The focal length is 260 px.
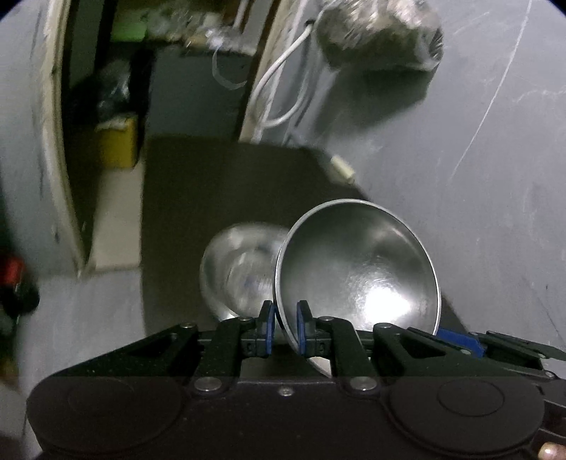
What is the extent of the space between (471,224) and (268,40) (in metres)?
0.782

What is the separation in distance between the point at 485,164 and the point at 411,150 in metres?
0.170

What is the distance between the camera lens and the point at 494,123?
12.14 inches

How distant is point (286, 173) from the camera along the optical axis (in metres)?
0.565

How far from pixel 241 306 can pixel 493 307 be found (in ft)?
1.353

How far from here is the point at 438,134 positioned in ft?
1.366

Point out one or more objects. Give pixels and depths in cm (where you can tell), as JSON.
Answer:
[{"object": "steel bowl", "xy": [357, 272], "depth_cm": 18.3}, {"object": "white cable", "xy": [282, 59]}, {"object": "grey wall", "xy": [477, 159], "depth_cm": 35.3}]

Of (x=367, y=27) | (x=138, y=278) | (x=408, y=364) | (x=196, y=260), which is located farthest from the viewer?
(x=138, y=278)

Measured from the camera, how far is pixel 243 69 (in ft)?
3.298

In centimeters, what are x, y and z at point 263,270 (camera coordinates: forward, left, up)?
(33.2, 2.8, -3.6)

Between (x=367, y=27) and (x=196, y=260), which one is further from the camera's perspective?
(x=367, y=27)

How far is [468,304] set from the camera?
387mm

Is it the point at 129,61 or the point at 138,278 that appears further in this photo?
the point at 129,61

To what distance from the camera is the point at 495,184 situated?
1.079ft

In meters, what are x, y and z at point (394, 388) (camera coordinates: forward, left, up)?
(0.055, -0.027, -0.037)

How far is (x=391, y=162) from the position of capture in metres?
0.532

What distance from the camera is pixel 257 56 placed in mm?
764

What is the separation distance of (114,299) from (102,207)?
2.104 feet
